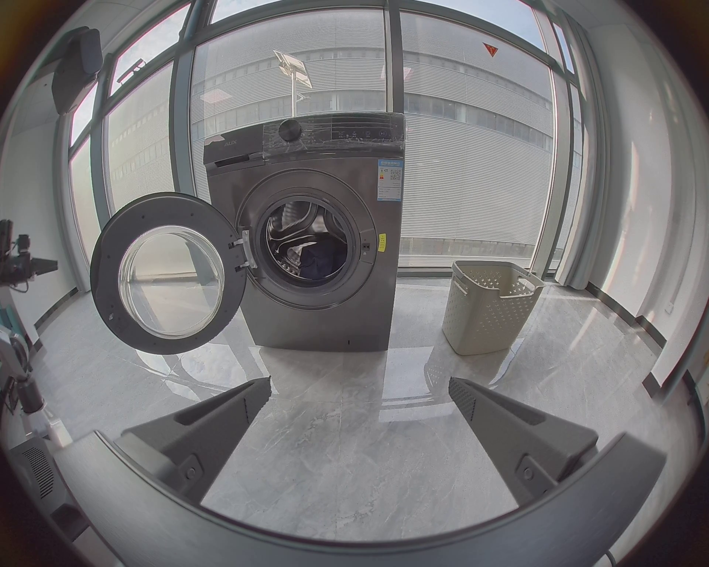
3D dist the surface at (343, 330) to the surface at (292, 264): 0.313 m
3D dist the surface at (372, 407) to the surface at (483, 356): 0.546 m
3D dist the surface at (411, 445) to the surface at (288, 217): 0.793 m
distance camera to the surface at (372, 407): 0.576 m
